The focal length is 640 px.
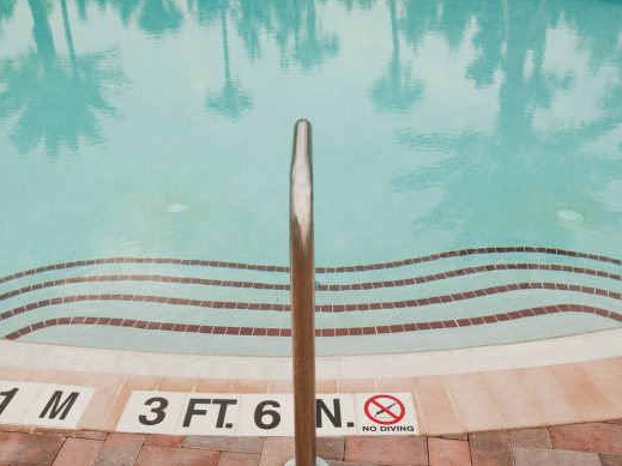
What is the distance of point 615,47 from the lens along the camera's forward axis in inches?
352

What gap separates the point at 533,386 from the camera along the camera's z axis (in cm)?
269

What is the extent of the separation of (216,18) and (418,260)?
7.97 meters

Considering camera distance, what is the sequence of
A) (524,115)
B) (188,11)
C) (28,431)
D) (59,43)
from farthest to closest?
(188,11) → (59,43) → (524,115) → (28,431)

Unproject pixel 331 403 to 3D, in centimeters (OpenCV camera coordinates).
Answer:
(8, 68, 261)

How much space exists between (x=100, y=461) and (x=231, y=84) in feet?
20.4

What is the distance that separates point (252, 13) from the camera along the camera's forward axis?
11.2 m

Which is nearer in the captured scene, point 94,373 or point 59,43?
point 94,373

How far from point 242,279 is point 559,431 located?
2.33 m

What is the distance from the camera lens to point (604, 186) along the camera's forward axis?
5433 millimetres

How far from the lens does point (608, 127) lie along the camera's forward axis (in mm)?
6552

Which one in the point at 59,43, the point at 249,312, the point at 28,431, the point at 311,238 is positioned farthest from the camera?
the point at 59,43

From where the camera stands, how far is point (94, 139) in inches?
256

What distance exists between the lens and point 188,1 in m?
12.3

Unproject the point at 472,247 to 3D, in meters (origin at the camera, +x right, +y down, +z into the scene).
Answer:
(1.15, 0.10, 4.63)

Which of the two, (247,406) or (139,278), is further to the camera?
(139,278)

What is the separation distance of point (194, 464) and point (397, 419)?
30.7 inches

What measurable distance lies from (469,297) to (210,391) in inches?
76.9

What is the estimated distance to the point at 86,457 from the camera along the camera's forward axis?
2358mm

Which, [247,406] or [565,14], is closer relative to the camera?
[247,406]

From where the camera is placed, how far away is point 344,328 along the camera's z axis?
378cm

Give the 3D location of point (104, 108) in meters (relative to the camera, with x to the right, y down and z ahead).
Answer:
(-2.38, -1.44, 7.28)

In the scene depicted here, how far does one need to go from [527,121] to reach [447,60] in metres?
2.18
